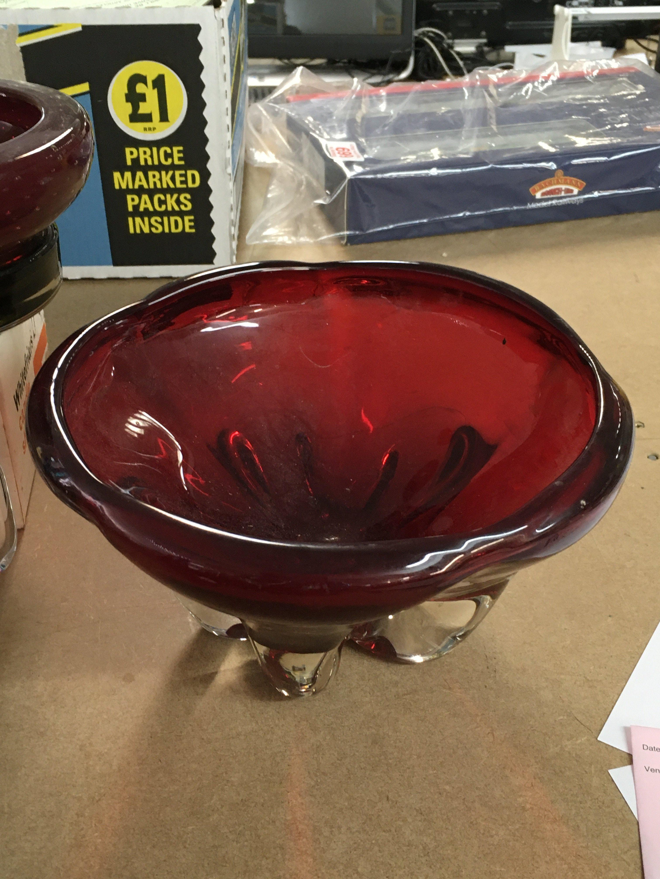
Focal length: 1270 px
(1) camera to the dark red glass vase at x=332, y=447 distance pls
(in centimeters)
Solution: around 53.5 cm
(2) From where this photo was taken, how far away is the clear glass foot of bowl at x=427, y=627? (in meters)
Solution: around 0.551 m
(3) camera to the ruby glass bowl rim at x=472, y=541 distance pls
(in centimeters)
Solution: around 39.4 cm
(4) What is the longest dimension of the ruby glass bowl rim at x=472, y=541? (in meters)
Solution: around 0.200 m
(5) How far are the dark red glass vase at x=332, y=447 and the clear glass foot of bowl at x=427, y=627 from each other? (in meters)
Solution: around 0.090 m
